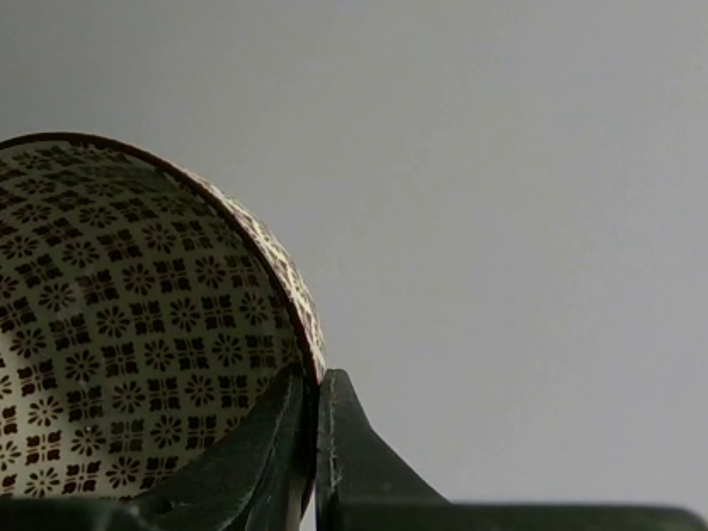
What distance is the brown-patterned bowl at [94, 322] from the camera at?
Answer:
0.184 meters
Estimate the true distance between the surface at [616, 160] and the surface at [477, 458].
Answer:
0.153 meters
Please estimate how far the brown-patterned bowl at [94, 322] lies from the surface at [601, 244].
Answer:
0.202 meters
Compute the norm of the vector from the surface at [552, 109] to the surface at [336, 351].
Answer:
0.130 meters
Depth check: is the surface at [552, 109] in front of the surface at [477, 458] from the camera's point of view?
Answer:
yes
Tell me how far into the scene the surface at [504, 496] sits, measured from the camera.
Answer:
0.337 meters
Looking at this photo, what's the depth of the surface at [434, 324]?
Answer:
0.289 meters
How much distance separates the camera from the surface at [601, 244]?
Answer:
0.281 meters
